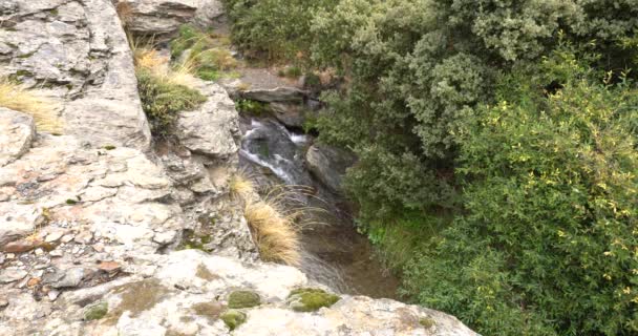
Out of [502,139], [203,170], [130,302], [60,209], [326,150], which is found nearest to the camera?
[130,302]

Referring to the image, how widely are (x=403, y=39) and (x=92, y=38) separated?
15.0 feet

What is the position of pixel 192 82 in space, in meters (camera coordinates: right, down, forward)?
(-1.97, -1.33, 7.14)

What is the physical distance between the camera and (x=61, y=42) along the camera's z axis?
20.2 feet

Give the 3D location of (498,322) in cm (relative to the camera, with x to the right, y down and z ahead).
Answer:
(170, 146, 432)

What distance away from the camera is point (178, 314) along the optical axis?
9.55 ft

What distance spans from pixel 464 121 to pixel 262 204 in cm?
319

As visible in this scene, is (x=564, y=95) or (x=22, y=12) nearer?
(x=564, y=95)

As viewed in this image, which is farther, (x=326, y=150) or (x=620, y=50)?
(x=326, y=150)

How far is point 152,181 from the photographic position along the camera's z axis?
13.9 ft

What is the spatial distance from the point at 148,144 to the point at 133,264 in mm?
2315

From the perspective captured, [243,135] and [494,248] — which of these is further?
[243,135]

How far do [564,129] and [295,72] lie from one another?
8107 mm

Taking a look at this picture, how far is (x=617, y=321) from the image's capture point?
3959 mm

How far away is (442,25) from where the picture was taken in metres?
6.11

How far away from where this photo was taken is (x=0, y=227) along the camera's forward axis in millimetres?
3322

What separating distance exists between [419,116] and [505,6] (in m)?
1.60

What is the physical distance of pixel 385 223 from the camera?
7793 millimetres

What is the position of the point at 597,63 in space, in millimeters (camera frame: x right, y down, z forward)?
(3398, -1273, 5594)

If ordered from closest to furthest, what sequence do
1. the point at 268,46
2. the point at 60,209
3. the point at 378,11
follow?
the point at 60,209
the point at 378,11
the point at 268,46

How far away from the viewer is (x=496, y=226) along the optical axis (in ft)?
15.2

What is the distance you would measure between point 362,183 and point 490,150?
9.42 feet

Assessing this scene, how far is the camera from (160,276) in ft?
10.6
